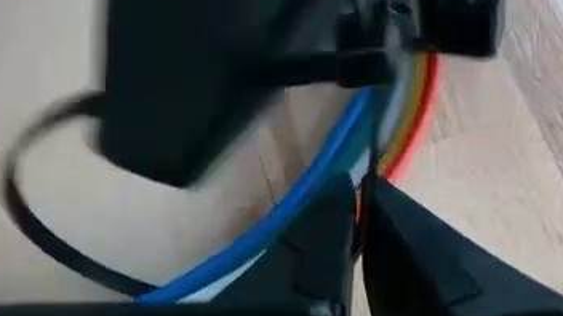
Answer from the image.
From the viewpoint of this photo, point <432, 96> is 172 millimeters away.
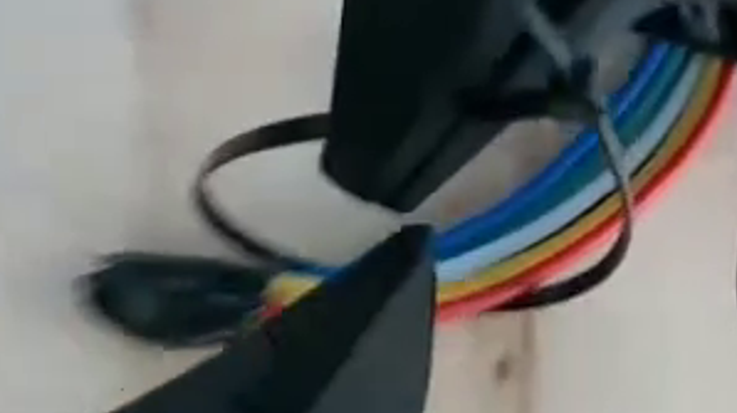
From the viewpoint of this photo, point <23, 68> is 204 millimeters away.
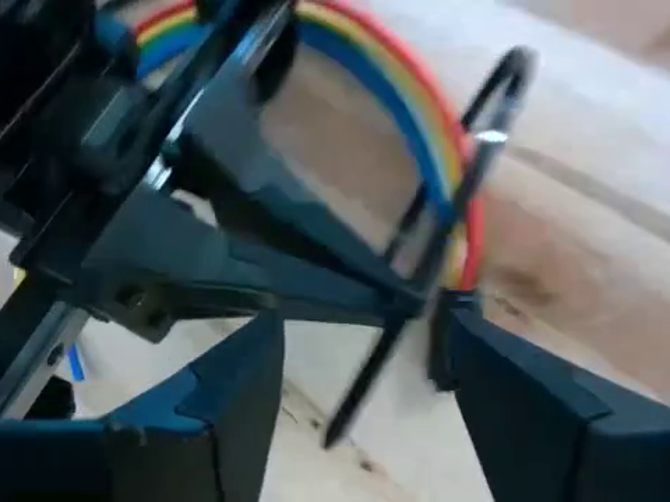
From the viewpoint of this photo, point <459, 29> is 164 millimeters away.
